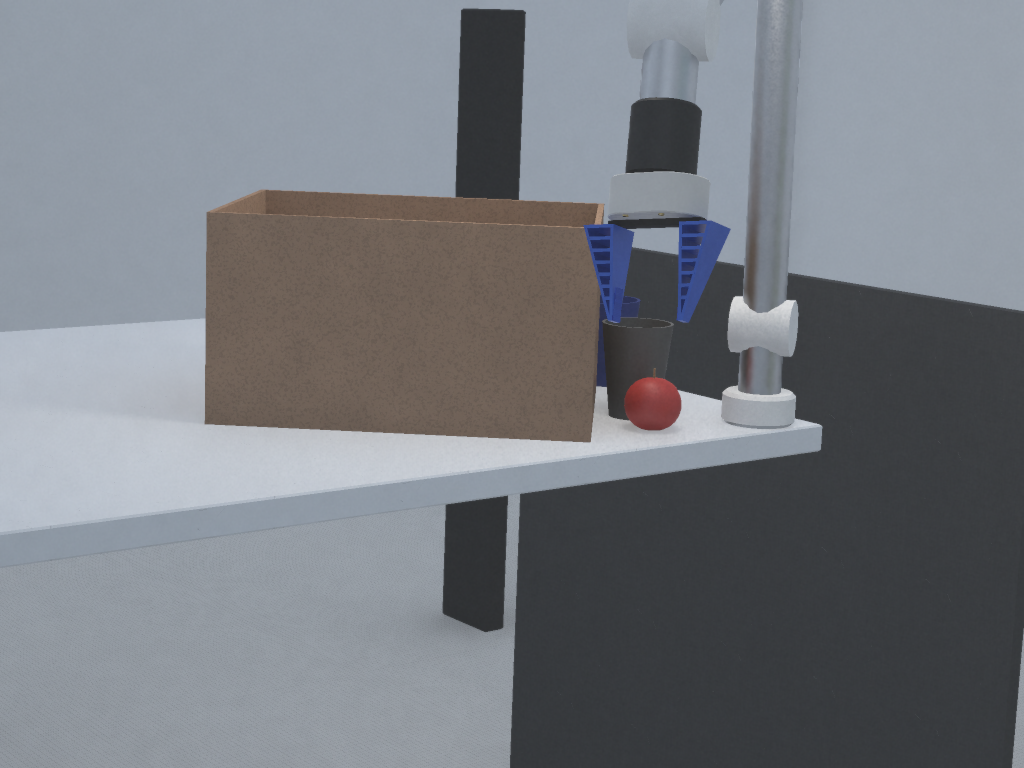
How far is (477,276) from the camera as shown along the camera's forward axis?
6.579 ft

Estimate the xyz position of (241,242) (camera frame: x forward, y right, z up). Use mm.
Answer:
(2014, -275, 144)

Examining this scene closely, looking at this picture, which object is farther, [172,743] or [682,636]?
[172,743]

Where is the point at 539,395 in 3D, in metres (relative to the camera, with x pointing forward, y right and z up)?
(2.023, 0.028, -0.012)

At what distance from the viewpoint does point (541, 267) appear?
6.561 feet

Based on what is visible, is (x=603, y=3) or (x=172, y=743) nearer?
(x=172, y=743)

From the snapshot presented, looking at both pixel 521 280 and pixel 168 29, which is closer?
pixel 521 280

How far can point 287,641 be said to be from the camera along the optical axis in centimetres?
430.8

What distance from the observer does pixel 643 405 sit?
2072 millimetres

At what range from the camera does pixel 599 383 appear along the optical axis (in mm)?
2350

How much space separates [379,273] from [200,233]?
11.532ft

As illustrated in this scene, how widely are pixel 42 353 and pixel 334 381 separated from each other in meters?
0.57

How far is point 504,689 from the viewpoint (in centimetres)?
404.6

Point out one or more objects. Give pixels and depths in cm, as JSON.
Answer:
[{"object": "cup", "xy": [633, 356], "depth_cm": 213.1}]

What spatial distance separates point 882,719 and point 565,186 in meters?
3.53

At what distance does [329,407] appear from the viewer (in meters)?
2.04

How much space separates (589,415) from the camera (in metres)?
2.02

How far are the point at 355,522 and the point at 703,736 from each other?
2572 mm
